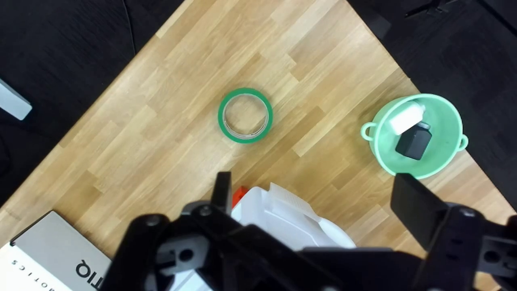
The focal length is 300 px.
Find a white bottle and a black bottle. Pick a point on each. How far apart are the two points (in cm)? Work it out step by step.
White bottle: pixel (405, 117), depth ≈ 53.1 cm
Black bottle: pixel (414, 142), depth ≈ 54.0 cm
Gap in the image plane ≈ 4.8 cm
Depth gap = 54.0 - 53.1 = 0.9 cm
Straight-line distance = sqrt(gap in the image plane^2 + depth gap^2) = sqrt(4.8^2 + 0.9^2) = 4.9 cm
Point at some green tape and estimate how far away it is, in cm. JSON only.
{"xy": [268, 115], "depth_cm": 52.7}
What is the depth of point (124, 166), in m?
0.57
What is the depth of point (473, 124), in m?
1.41
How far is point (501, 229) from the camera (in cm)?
11.2
